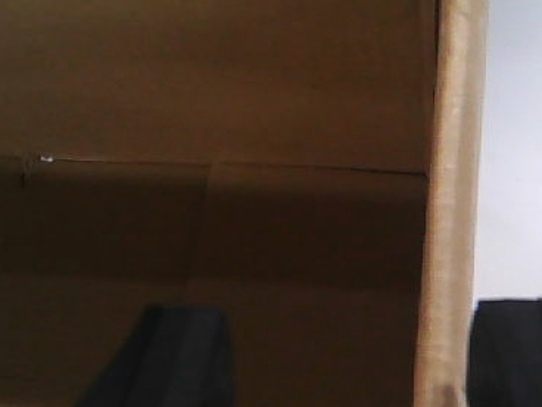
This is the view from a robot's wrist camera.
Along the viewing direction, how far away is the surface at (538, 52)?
Somewhere near 44.4 cm.
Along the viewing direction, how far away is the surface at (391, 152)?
Somewhere near 37.2 cm.
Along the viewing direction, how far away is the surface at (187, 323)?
Somewhere near 10.8 cm.
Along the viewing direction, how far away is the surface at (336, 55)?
Somewhere near 29.4 cm.
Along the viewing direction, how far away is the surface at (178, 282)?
Somewhere near 40.1 cm.
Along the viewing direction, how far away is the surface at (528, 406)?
Somewhere near 8.7 cm.
